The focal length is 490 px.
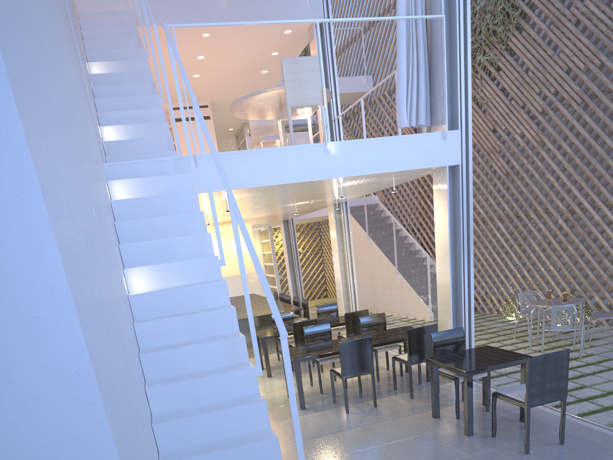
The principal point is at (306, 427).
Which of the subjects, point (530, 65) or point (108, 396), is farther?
point (530, 65)

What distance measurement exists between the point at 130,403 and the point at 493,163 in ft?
15.7

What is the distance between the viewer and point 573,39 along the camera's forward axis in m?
3.64

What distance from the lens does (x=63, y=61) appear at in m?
1.39

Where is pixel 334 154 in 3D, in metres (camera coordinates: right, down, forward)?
(0.14, -1.38, 2.48)

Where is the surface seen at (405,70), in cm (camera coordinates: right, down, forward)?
(51, -185, 255)

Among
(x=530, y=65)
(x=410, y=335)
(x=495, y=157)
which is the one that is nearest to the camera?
(x=410, y=335)

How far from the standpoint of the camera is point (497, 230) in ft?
15.7

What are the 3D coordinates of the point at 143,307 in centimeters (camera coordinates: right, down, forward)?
(-60, -45, 182)

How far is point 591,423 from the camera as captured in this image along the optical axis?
7.45ft

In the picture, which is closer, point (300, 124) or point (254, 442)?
point (254, 442)

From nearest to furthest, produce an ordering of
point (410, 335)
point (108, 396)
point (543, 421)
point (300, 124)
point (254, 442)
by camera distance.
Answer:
point (108, 396) → point (254, 442) → point (543, 421) → point (410, 335) → point (300, 124)

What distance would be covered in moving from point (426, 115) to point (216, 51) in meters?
2.57

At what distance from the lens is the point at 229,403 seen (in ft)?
5.32

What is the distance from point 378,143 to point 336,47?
214 inches

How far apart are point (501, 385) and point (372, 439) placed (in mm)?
1050

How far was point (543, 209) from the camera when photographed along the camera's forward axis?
4295mm

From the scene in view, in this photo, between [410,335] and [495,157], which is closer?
[410,335]

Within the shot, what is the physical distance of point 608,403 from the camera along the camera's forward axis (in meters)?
2.45

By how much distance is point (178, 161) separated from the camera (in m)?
2.30

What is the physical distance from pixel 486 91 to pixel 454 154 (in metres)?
2.54

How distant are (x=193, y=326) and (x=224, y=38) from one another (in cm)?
355

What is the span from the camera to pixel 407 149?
8.46 feet
